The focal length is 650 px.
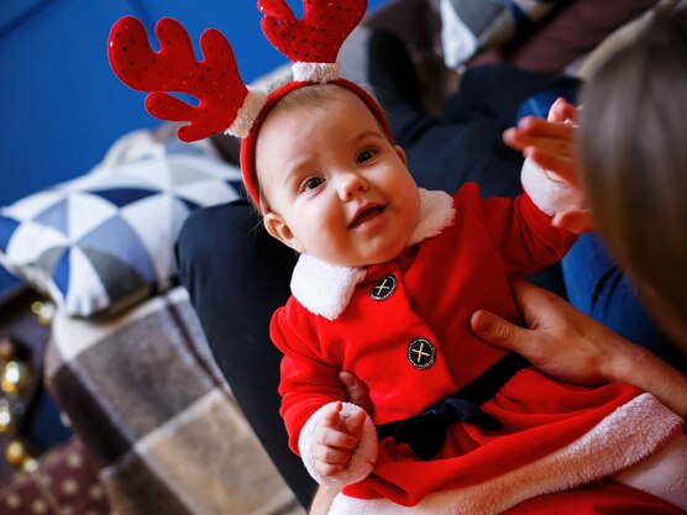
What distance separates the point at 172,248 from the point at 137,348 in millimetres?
255

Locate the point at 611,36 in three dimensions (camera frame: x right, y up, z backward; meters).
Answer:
(0.70, 0.58, -1.69)

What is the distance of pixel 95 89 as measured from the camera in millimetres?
2649

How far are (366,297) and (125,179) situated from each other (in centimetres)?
114

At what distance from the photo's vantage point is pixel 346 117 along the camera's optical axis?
2.60ft

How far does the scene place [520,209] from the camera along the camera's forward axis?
0.81m

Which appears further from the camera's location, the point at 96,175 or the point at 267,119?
the point at 96,175

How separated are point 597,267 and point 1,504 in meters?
1.86

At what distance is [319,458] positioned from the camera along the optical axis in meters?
0.69

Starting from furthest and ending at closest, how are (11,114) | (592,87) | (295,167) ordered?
(11,114) > (295,167) > (592,87)

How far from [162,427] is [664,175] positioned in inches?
56.4

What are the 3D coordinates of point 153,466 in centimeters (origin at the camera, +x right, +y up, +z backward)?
(-46, -50, -158)

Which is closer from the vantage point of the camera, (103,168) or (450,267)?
(450,267)

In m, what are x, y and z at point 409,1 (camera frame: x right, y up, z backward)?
(0.22, 0.85, -2.15)

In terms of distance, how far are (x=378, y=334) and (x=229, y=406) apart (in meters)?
0.92

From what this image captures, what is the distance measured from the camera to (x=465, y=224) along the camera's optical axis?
83cm

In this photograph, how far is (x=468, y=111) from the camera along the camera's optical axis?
1670mm

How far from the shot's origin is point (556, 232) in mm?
759

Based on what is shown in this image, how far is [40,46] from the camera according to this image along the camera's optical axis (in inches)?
99.6

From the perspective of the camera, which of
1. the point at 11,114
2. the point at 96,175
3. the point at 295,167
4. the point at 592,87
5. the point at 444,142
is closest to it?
the point at 592,87

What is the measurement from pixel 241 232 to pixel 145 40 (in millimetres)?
394

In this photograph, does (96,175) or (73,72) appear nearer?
(96,175)

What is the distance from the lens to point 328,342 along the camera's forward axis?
0.80m
